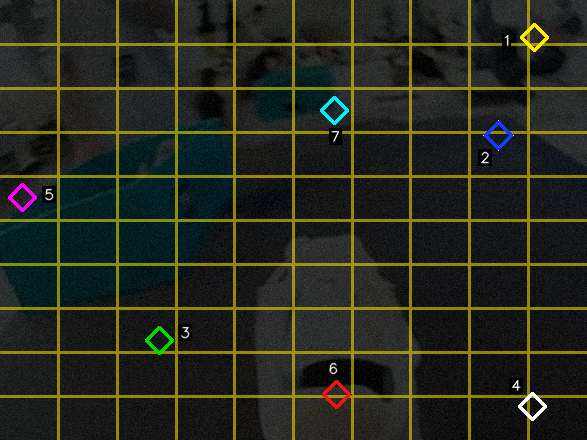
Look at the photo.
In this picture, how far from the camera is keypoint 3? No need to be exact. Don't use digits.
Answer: forty-six centimetres
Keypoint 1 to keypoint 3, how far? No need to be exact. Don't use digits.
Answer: four hundred twenty-five centimetres
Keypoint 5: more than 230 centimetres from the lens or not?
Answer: yes
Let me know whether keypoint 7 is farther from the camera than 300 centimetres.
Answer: no
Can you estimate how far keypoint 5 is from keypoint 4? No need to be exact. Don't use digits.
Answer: six hundred twenty-three centimetres
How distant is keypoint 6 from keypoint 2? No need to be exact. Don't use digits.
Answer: eighty-eight centimetres
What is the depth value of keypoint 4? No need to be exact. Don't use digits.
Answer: twenty-seven centimetres
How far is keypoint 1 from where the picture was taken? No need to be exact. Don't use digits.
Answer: three hundred fifty-three centimetres
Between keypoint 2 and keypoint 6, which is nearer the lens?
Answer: keypoint 6
